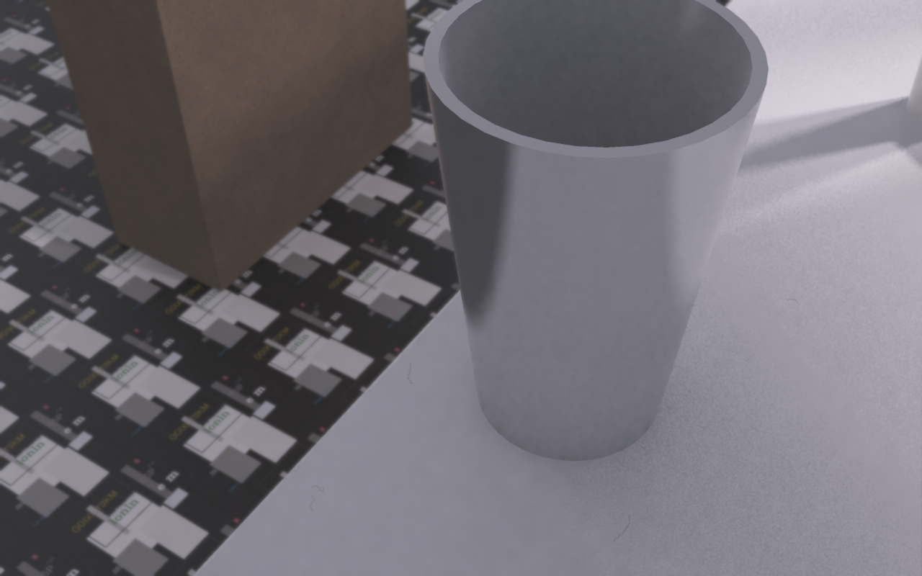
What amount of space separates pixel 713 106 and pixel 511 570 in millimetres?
110

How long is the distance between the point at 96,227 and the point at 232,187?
319 millimetres

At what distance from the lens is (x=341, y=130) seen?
177.6 cm

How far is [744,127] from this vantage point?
20.8 cm

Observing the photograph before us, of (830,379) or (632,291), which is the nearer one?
(632,291)

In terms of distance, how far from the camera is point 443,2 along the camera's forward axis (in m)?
2.27

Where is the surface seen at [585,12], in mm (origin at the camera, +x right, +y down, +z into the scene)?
(27, -60, 247)

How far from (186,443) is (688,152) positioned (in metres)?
1.35

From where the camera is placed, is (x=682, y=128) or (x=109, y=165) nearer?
(x=682, y=128)

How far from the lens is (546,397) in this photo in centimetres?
25.3

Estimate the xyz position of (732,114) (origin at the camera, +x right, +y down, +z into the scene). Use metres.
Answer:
(0.049, -0.031, 0.205)

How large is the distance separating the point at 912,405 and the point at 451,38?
14.9 centimetres

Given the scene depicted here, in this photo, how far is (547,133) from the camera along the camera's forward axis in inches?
10.40

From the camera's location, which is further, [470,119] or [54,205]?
[54,205]

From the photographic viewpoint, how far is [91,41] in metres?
1.46

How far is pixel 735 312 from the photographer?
1.006 ft

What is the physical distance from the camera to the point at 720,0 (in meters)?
2.26
